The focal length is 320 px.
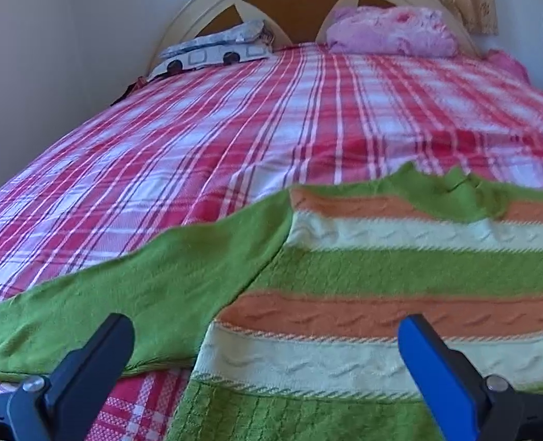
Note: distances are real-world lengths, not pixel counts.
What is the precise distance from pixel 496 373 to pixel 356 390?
0.085 metres

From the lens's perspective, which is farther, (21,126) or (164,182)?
(21,126)

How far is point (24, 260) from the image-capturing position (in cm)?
31.4

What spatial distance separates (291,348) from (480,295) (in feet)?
0.446

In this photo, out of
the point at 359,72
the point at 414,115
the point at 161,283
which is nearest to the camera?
the point at 161,283

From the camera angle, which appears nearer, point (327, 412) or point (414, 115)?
point (327, 412)

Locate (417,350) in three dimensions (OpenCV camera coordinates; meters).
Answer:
(0.049, 0.043, 0.091)

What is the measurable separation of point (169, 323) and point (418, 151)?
354 millimetres

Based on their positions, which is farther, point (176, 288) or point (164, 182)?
point (164, 182)

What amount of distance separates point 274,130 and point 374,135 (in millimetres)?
171

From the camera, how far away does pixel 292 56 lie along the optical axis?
1195mm

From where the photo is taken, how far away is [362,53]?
1.096 metres

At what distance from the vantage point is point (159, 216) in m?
0.342

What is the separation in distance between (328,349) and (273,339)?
0.035 m

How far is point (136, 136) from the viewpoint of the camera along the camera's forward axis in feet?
2.018

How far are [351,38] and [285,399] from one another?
4.350ft

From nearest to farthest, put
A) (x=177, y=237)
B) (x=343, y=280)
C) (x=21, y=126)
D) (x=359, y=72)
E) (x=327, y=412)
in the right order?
(x=327, y=412) < (x=343, y=280) < (x=177, y=237) < (x=359, y=72) < (x=21, y=126)

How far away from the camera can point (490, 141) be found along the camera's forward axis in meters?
0.369

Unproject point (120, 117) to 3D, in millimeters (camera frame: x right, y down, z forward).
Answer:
(-449, -310, 833)

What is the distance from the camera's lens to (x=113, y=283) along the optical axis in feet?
0.838

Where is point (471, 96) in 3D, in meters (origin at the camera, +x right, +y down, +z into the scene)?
(0.452, -0.281, 0.572)

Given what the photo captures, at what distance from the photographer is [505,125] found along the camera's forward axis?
1.426ft

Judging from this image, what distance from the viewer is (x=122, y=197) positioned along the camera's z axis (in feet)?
1.271
